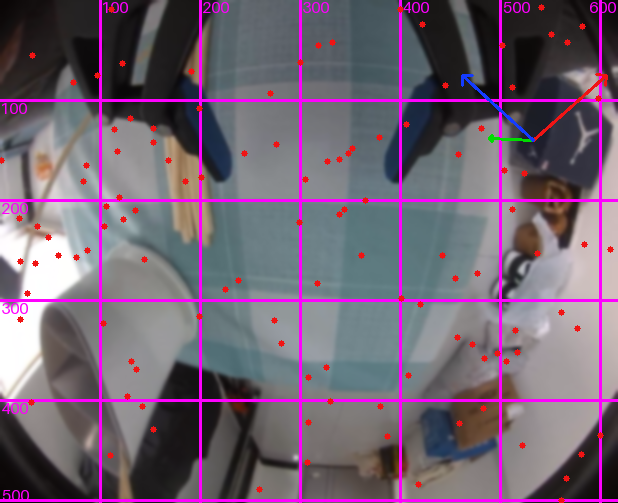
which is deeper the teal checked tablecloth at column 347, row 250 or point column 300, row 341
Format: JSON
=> {"result": "point column 300, row 341"}
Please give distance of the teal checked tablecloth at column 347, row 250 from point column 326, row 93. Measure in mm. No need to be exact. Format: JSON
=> {"result_mm": 100}
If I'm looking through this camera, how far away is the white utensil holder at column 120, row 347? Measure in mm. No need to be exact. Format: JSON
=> {"result_mm": 96}
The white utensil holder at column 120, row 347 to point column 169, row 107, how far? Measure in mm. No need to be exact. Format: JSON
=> {"result_mm": 131}
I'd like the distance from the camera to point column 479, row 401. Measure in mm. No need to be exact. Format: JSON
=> {"result_mm": 559}
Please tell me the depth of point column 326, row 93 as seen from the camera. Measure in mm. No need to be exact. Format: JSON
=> {"result_mm": 119}
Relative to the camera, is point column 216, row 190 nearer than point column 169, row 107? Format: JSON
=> {"result": false}
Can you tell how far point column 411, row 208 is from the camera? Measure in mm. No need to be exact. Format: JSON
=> {"result_mm": 139}
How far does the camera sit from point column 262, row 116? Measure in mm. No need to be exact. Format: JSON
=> {"result_mm": 128}
